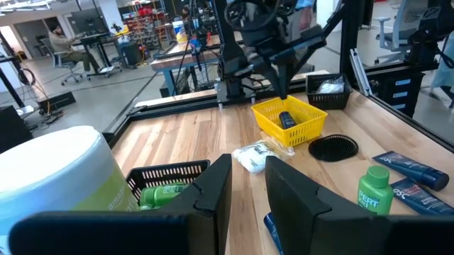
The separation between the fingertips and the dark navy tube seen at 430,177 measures 37 centimeters.
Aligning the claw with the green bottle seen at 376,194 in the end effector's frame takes 16 centimeters right and 11 centimeters down.
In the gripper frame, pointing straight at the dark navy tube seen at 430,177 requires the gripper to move down.
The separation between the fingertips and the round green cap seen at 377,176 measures 22 centimeters.
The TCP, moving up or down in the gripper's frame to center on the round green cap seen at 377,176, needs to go 8 centimeters down.
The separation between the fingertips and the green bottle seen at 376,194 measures 23 centimeters.
